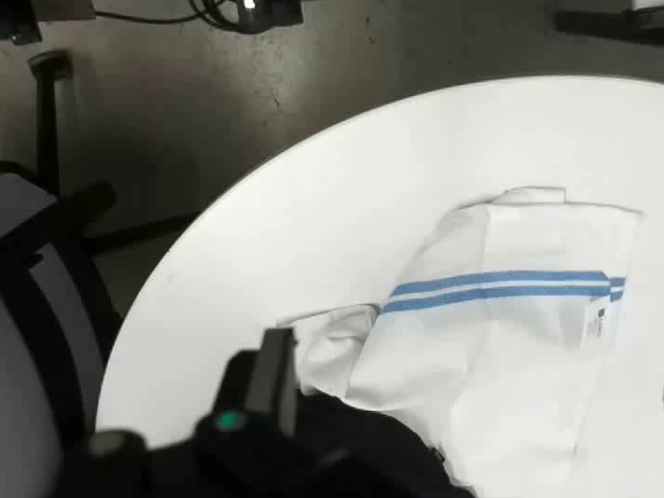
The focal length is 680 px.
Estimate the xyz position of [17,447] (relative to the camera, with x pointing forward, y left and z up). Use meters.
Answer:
(0.820, 0.376, -0.238)

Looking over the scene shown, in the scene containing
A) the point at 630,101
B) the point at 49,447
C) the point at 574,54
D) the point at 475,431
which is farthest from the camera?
the point at 574,54

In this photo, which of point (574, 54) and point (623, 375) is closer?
point (623, 375)

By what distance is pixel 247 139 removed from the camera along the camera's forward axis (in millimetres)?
1401

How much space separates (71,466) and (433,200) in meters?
0.537

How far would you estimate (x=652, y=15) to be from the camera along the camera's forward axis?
31.78 inches

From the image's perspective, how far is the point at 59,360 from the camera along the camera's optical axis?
98.0 centimetres

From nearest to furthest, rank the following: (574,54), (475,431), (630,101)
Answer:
1. (630,101)
2. (475,431)
3. (574,54)

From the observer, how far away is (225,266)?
0.661 m

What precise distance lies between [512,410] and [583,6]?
896 millimetres

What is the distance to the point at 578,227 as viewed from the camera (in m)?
0.610

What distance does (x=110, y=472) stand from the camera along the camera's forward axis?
0.100 meters

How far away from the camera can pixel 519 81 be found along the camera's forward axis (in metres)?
0.573

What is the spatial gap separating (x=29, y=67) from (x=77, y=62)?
0.090m

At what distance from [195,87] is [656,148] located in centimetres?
99.3

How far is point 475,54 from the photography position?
4.278 feet

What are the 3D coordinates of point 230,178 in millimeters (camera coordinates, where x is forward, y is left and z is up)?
(1434, 210, 146)

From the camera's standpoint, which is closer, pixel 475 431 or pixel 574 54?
pixel 475 431

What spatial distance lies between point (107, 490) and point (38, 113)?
1396 mm

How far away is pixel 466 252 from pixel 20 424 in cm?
59.3

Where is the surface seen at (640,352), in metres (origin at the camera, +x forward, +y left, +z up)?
(0.653, -0.299, -0.100)

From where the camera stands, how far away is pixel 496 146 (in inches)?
23.43
